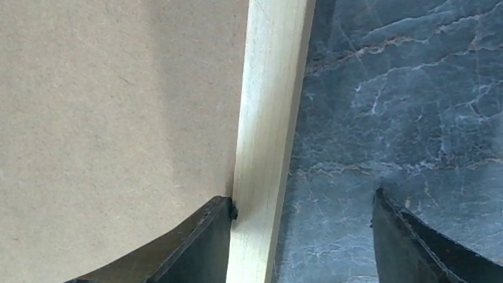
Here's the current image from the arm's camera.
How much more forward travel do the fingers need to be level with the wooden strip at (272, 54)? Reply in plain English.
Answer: The remaining forward travel before the fingers are even with the wooden strip at (272, 54) is 24 mm.
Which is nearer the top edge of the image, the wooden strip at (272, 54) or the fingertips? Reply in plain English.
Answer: The wooden strip at (272, 54) is nearer the top of the image than the fingertips.
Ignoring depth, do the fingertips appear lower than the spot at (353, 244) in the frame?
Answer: No.
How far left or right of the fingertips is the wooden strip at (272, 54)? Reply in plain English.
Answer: The side offset from the fingertips to the wooden strip at (272, 54) works out to 9 mm left.
